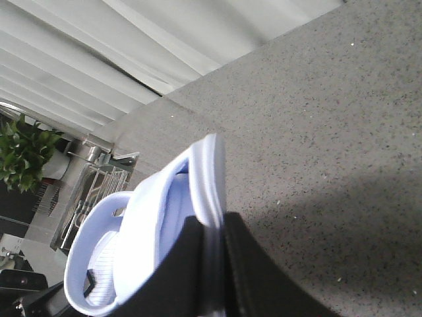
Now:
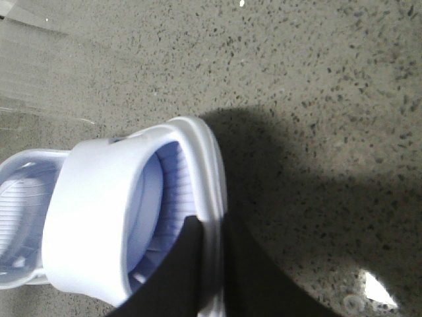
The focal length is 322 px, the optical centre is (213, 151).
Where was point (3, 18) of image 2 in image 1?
[161, 95]
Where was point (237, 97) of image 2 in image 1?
[406, 192]
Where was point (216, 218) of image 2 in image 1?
moved
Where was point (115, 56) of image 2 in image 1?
[285, 145]
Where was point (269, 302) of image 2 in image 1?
on the gripper
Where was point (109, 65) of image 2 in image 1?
[278, 150]
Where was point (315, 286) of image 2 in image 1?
out of view
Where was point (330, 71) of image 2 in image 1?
out of view
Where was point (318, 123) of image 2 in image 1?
out of view
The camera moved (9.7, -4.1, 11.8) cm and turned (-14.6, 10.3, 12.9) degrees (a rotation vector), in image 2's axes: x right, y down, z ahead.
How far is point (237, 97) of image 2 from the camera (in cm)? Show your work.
In image 1: (406, 192)
Lens distortion: small
Corrected for the turn = (406, 192) rotated by (14.6, -10.3, -12.9) degrees = (332, 75)
Parallax in x = 332 − 237 = 95 px
Pixels from centre = 332 − 213 = 119 px
Depth = (focal length × move right − pixels from centre × move ahead) / parallax = (322 × 9.7 − 119 × 11.8) / 95 = (3123.4 − 1404.2) / 95 = 1719.2 / 95 = 18.1 cm
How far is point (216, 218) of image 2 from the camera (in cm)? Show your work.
In image 1: it moved, so can't triangulate
Depth ≈ 11.0 cm
